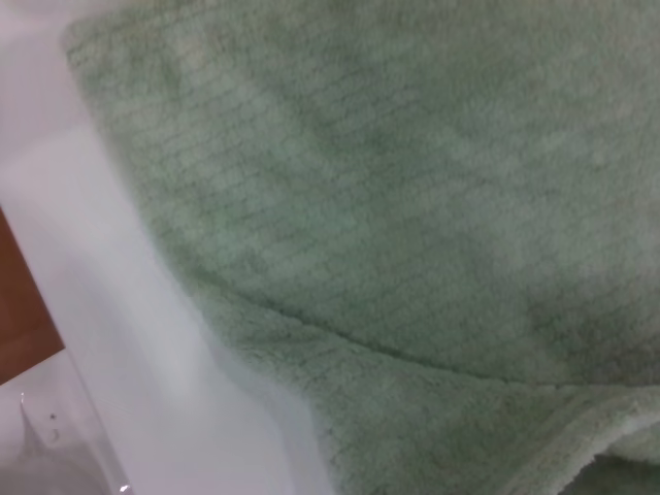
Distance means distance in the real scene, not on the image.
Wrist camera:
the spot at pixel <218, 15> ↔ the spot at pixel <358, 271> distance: 6 in
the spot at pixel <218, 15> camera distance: 12 in
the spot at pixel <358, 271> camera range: 12 in
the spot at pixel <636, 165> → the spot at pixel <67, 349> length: 11 in
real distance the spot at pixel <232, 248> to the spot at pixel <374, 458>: 5 in
